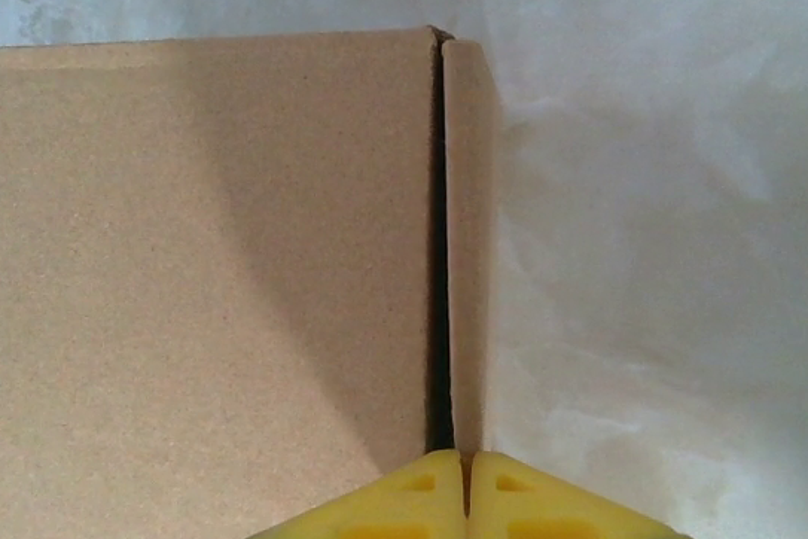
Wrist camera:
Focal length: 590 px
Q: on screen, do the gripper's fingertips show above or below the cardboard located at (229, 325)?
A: The gripper's fingertips appear below the cardboard located at (229, 325) in the photo.
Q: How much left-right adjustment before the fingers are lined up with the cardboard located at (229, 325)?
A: 4.3cm left or so.
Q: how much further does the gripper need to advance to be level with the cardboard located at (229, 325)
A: About 2.3cm.
